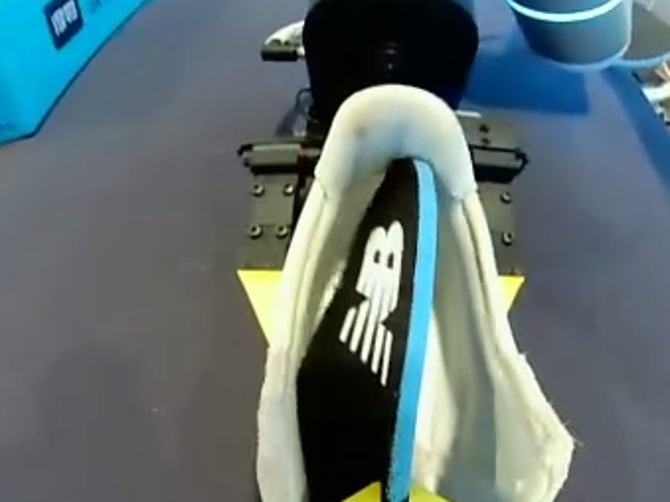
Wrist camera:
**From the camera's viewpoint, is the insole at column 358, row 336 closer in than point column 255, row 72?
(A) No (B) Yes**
(B)

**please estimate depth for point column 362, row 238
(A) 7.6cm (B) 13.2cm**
(B)

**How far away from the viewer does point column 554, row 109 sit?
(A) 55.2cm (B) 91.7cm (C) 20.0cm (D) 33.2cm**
(D)

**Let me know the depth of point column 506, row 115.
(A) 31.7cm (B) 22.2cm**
(A)

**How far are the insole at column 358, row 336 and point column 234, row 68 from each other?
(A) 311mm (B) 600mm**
(A)

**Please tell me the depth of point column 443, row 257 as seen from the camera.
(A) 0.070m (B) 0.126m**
(B)

